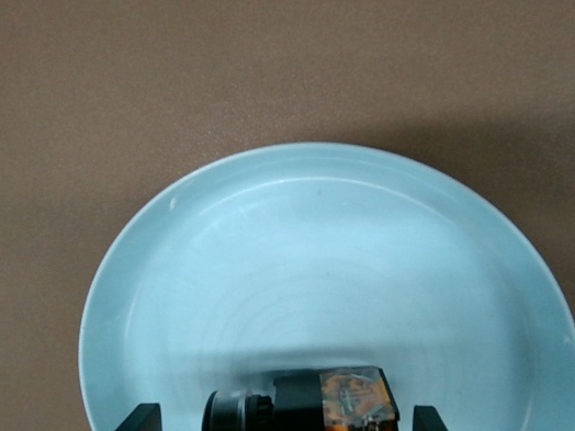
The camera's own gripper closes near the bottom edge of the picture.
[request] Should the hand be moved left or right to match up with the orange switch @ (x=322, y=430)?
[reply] From what I can see, right.
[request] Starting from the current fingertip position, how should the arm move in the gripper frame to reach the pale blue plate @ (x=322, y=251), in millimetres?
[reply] Shift 13 mm to the right, 69 mm up and 1 mm back.
